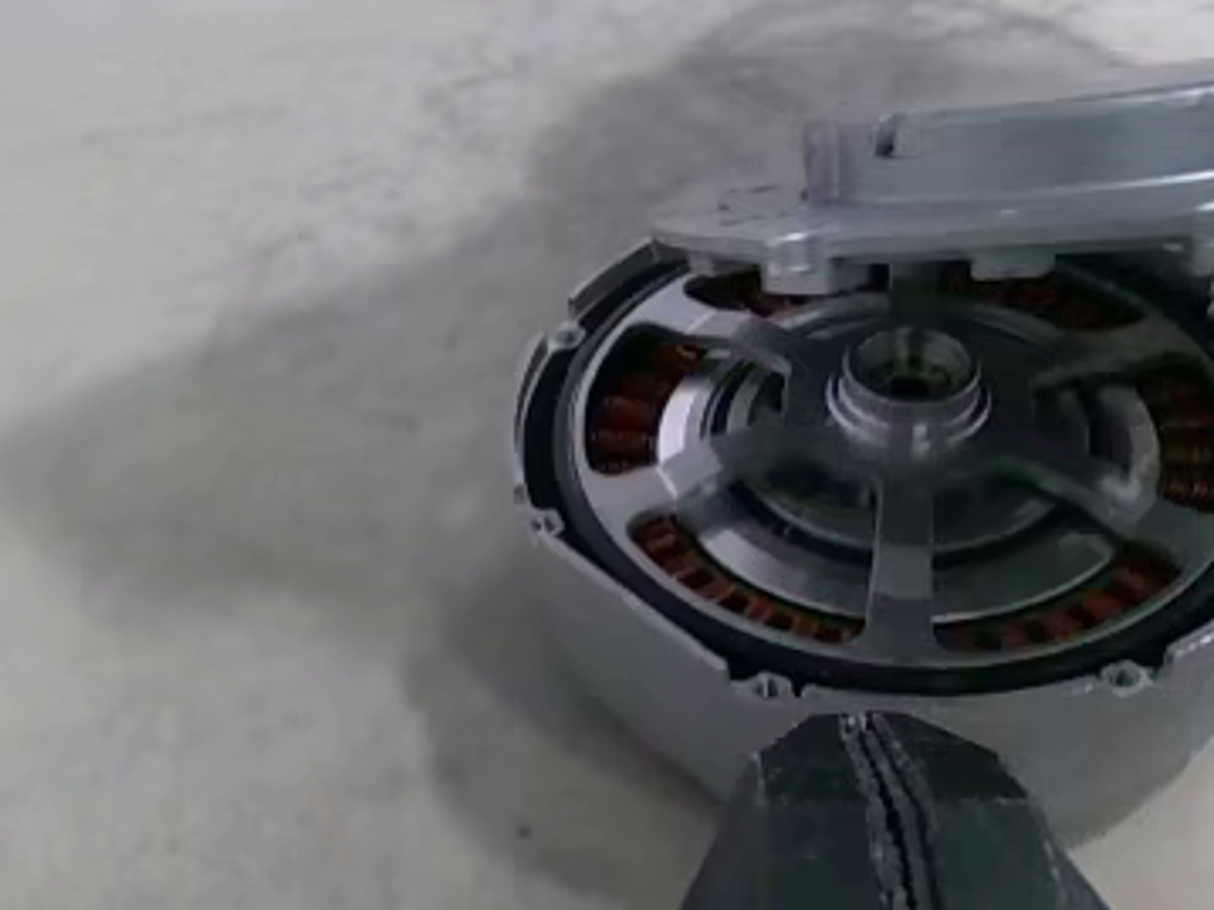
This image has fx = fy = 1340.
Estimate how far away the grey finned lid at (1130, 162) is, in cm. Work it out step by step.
Real span ~ 1.5 cm
Opposite edges: (1121, 77), (1140, 249)
Span in the image = sqrt((1140 - 1121)**2 + (249 - 77)**2) = 173 px
Distance from the camera = focal length * real span / span in the image = 1340 * 1.5 / 173 = 11.6 cm
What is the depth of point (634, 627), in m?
0.135
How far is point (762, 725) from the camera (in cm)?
13.0
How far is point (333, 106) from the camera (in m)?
0.267
